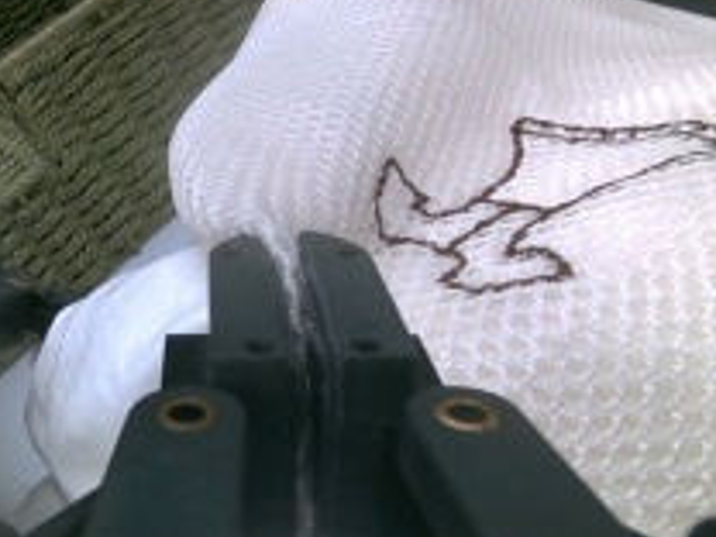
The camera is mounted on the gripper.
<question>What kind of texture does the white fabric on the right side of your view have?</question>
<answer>A honeycomb-like mesh texture</answer>
<question>Compute the depth of point (36, 184) in camera coordinates. (in cm)</question>
<answer>31.1cm.</answer>
<question>Taking point (273, 359) as the closer one, how much farther is point (149, 43) in cm?</question>
<answer>24.8cm.</answer>
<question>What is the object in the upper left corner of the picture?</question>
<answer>A woven basket</answer>
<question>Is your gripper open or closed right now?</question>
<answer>Closed, pinching the fabric</answer>
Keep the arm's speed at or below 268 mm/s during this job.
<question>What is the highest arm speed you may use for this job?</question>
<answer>268 mm/s</answer>
<question>What depth does the camera see point (43, 177) at in cm?</question>
<answer>31.2cm.</answer>
<question>What's the distance to the basket at (8, 80) from the camera position in cm?</question>
<answer>28.2cm.</answer>
